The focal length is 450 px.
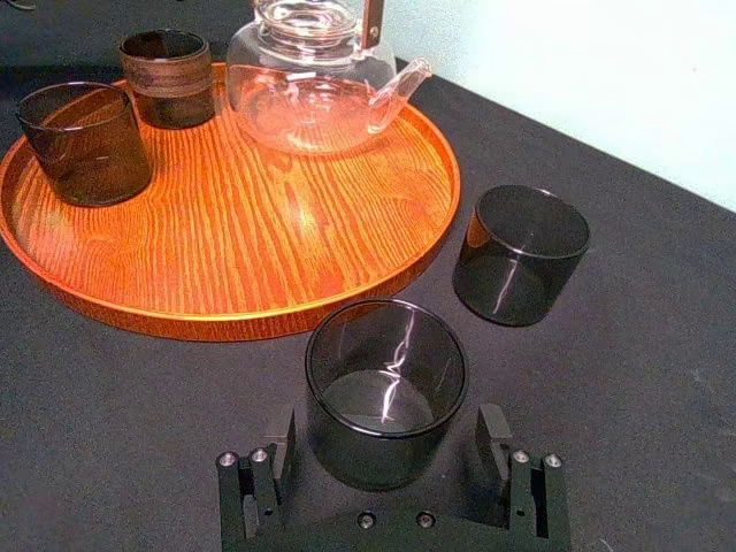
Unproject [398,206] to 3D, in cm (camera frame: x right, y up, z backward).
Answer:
(2.1, 5.7, -33.9)

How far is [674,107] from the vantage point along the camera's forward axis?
38.6 cm

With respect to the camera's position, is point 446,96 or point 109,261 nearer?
point 109,261

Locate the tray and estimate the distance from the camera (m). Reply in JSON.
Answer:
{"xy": [231, 220], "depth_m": 0.312}

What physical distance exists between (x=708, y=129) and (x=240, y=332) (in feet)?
1.347

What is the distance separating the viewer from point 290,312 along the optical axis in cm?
24.0

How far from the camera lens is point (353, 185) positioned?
352mm

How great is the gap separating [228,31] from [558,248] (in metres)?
0.511

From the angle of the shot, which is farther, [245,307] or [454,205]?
[454,205]

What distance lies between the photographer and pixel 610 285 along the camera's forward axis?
303 mm

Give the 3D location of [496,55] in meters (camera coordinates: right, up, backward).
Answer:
(0.133, 0.240, -0.474)

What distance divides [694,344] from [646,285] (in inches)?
1.94

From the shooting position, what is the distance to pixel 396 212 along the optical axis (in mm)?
333

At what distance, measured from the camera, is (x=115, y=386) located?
22.2 cm

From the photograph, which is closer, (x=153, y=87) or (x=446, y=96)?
(x=153, y=87)

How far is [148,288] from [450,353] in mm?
178

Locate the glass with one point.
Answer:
[385,392]

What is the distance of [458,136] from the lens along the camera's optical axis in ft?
1.403

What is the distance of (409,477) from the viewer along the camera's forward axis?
0.636 feet
